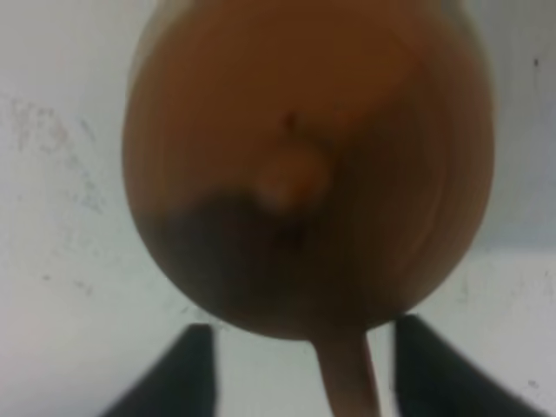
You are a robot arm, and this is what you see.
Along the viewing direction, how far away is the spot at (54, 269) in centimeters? 18.7 centimetres
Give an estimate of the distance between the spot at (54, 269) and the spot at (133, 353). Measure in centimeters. 4.1 centimetres
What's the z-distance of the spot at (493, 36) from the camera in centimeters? 15.3 centimetres
